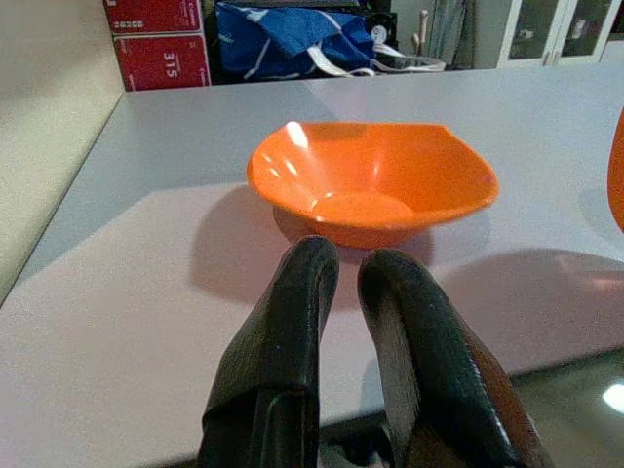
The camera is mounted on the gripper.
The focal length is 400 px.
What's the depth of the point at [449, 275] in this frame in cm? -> 28
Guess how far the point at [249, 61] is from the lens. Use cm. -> 87
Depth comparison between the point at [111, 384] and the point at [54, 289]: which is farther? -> point at [54, 289]
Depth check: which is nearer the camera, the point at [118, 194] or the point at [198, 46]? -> point at [118, 194]
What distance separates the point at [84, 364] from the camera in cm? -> 21
